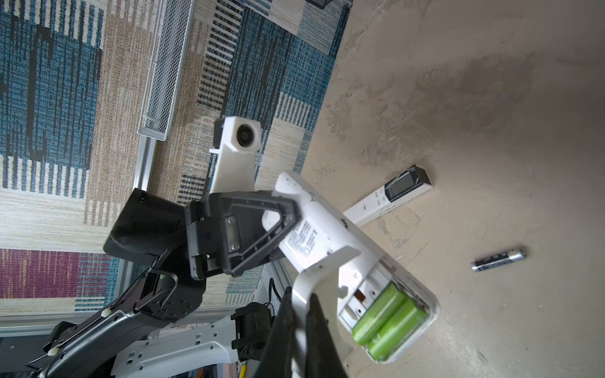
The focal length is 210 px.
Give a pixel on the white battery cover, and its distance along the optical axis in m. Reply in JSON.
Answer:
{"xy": [314, 284], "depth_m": 0.083}

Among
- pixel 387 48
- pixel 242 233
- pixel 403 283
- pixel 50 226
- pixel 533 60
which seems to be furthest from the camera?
pixel 50 226

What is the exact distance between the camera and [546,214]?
18.5 cm

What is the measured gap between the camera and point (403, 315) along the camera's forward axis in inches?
4.28

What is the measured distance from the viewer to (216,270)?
0.191 m

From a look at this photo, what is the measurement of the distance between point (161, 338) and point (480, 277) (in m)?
0.497

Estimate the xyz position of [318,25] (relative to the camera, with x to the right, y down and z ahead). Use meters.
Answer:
(0.053, -0.423, 0.598)

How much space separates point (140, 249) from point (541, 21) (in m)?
0.461

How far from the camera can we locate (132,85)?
48.8 cm

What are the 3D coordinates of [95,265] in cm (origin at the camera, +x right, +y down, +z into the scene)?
(-54.9, 20.0, 57.2)

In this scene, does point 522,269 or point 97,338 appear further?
point 97,338

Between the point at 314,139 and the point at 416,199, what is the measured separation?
350 millimetres

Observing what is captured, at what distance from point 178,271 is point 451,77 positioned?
1.373ft

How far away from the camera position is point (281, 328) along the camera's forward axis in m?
0.072

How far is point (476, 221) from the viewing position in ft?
0.752

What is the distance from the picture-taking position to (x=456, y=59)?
279 mm

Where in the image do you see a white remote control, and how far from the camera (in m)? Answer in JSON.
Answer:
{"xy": [326, 235], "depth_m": 0.138}

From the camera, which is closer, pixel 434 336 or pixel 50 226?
pixel 434 336

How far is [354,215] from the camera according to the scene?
0.359 m
